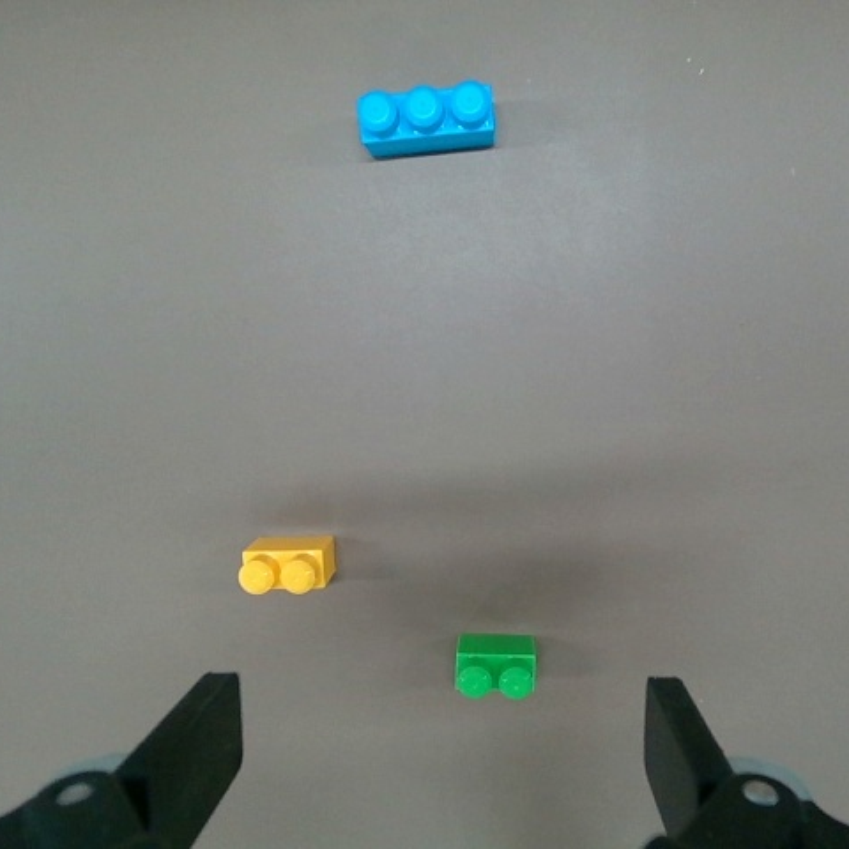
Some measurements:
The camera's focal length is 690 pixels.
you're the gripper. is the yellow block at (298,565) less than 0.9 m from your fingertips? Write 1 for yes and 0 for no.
1
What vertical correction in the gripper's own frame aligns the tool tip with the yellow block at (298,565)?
0.068 m down
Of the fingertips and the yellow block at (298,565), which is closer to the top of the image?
the yellow block at (298,565)
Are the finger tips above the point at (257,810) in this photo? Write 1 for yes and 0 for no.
1
